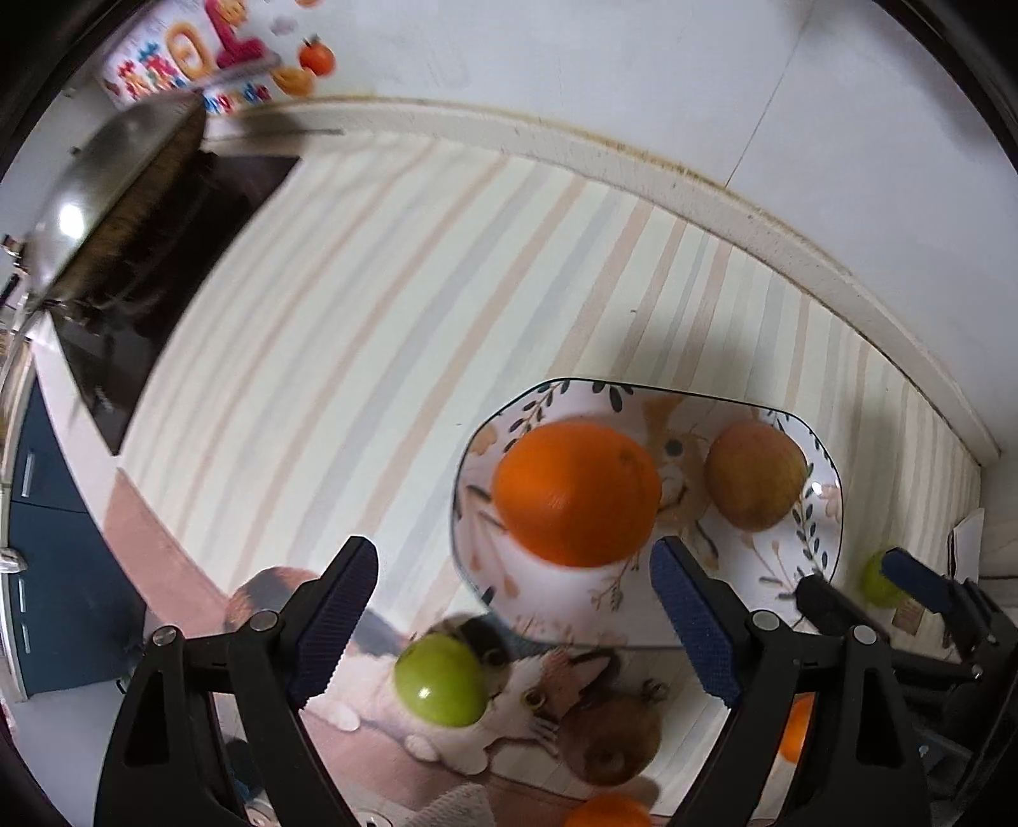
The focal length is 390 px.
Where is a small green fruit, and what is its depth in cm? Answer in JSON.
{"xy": [439, 679], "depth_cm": 17.6}
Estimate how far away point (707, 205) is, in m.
0.265
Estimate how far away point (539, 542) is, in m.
0.177
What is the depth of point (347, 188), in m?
0.309
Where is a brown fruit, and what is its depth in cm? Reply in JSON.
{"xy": [754, 469], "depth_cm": 18.0}
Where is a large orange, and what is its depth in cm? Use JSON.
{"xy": [578, 492], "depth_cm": 16.3}
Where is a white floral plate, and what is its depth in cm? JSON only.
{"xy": [553, 604], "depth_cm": 21.5}
